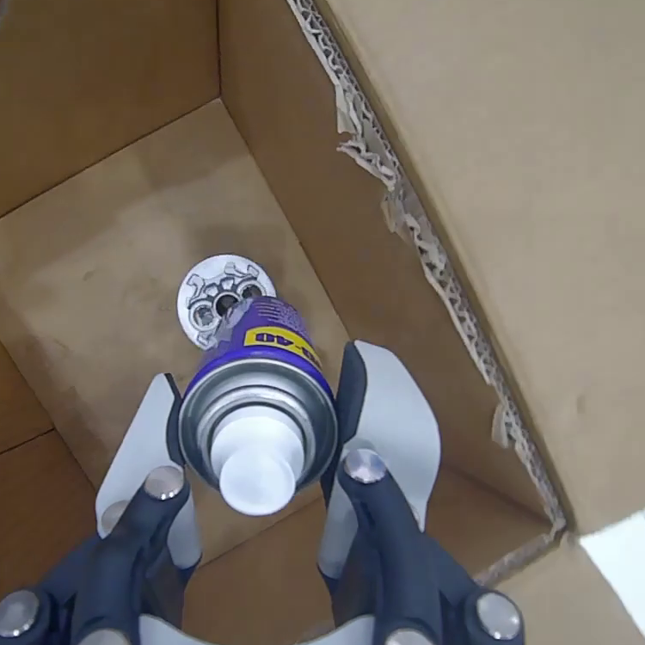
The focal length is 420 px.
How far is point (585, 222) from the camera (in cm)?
14.1
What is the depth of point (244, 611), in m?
0.235
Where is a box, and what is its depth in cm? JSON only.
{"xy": [488, 142], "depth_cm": 13.9}
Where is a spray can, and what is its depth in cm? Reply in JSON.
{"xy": [255, 420], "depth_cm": 9.7}
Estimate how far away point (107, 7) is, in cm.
17.0
